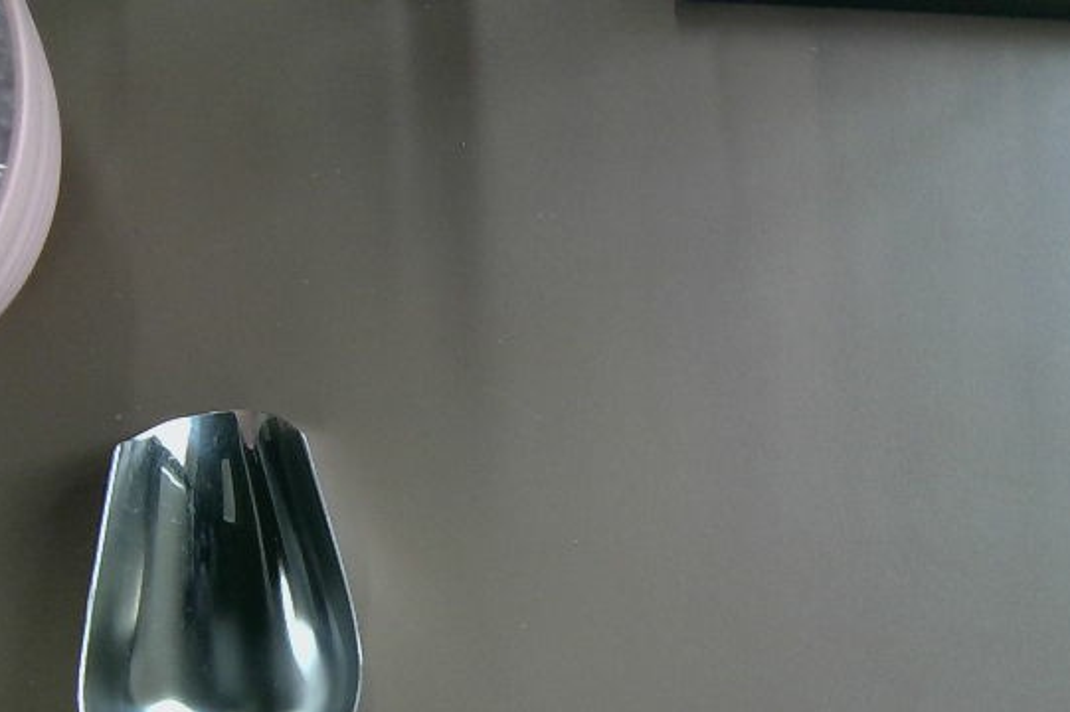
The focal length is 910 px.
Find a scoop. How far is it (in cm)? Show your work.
Position in the image: (220, 647)
Endpoints: (83, 661), (357, 694)
Size in the image = sqrt((357 - 83)**2 + (694 - 661)**2) = 276 px
Actual size ~ 9.6 cm
Depth = focal length * actual size / size in the image = 910 * 9.6 / 276 = 31.7 cm
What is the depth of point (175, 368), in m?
0.354
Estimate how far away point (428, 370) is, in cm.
36.1
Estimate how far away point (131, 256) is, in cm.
35.3
